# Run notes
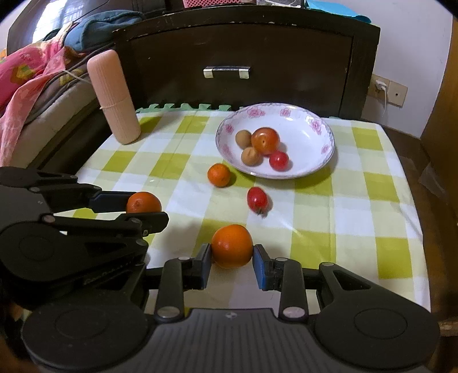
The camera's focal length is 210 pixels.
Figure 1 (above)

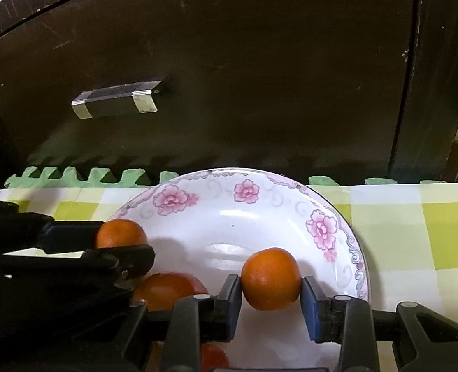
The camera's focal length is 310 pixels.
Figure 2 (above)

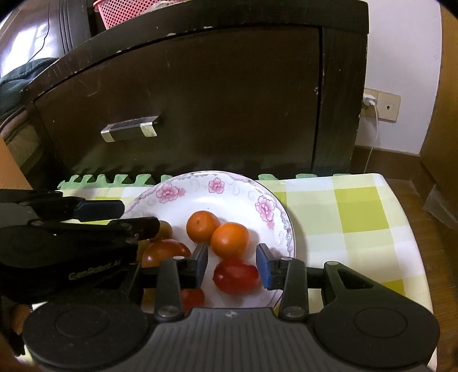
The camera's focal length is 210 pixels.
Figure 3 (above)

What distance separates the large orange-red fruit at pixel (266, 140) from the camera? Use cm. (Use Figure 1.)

29.1 centimeters

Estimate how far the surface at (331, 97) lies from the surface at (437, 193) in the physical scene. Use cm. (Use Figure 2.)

11.2 centimeters

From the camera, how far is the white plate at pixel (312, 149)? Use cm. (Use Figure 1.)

31.1 centimeters

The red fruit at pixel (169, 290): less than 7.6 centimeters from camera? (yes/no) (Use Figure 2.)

No

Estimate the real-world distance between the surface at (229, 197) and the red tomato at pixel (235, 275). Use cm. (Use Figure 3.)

9.3 centimeters

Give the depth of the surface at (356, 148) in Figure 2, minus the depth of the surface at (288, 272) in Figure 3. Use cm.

13.7 centimeters

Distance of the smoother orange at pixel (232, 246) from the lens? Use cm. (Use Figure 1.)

13.5 centimeters

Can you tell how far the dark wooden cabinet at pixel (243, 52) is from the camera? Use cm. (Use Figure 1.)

32.6 centimeters

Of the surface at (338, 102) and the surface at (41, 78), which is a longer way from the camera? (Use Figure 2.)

The surface at (41, 78)

